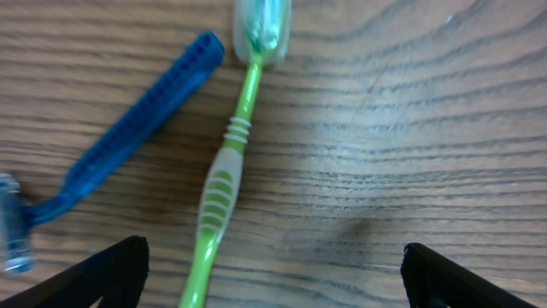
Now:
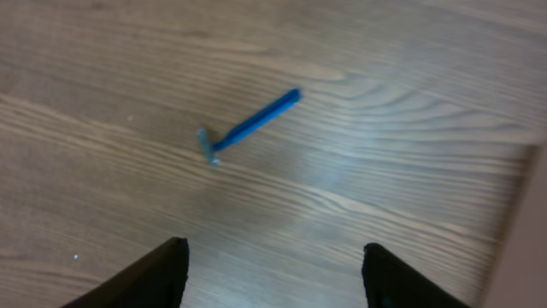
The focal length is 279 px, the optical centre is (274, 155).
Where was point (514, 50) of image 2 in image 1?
out of view
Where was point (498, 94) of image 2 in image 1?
out of view
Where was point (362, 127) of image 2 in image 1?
[382, 101]
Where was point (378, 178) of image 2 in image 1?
[440, 213]
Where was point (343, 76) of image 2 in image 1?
out of view
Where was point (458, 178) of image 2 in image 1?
out of view
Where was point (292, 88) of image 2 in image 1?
[197, 39]
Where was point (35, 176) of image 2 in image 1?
out of view
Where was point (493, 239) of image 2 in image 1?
out of view
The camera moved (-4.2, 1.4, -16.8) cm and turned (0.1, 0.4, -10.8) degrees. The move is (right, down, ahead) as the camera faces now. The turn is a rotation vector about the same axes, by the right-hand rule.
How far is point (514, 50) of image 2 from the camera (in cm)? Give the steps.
Same point in image 1: out of view, so can't triangulate
Depth by eye: about 27.6 cm
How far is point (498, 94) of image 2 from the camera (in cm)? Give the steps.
Same point in image 1: out of view, so can't triangulate
Depth by eye: about 27.9 cm
